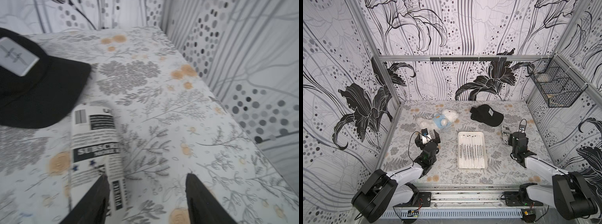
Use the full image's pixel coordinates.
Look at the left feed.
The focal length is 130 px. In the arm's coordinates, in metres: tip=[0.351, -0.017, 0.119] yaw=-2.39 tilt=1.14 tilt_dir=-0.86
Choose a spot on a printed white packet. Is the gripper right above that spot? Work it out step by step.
Printed white packet: pixel (95, 143)
Spot straight below the gripper: (141, 198)
Offset right in the picture ≈ -0.063 m
Offset up in the picture ≈ 0.051 m
Picture right, in the arm's axes = (cos(yaw), sin(yaw)) = (cos(-2.39), sin(-2.39)) = (-0.731, -0.683)
Picture up, in the arm's axes = (-sin(yaw), cos(yaw)) = (0.683, -0.731)
Move = offset right × picture right + offset up × picture up = -0.063 × (-0.731, -0.683) + 0.051 × (0.683, -0.731) = (0.081, 0.006) m
Goal = tip + move = (0.351, -0.017) + (0.081, 0.006) = (0.432, -0.011) m
Length of the move = √(0.081² + 0.006²) = 0.081 m
Lined up (within 0.02 m)? 0.081 ≥ 0.02, so no
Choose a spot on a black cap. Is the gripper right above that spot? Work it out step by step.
Black cap: pixel (12, 80)
Spot straight below the gripper: (141, 198)
Offset right in the picture ≈ -0.203 m
Offset up in the picture ≈ 0.130 m
Picture right, in the arm's axes = (cos(yaw), sin(yaw)) = (cos(-2.39), sin(-2.39)) = (-0.731, -0.683)
Picture up, in the arm's axes = (-sin(yaw), cos(yaw)) = (0.683, -0.731)
Move = offset right × picture right + offset up × picture up = -0.203 × (-0.731, -0.683) + 0.130 × (0.683, -0.731) = (0.237, 0.044) m
Goal = tip + move = (0.351, -0.017) + (0.237, 0.044) = (0.588, 0.027) m
Length of the move = √(0.237² + 0.044²) = 0.241 m
Lined up (within 0.02 m)? 0.241 ≥ 0.02, so no
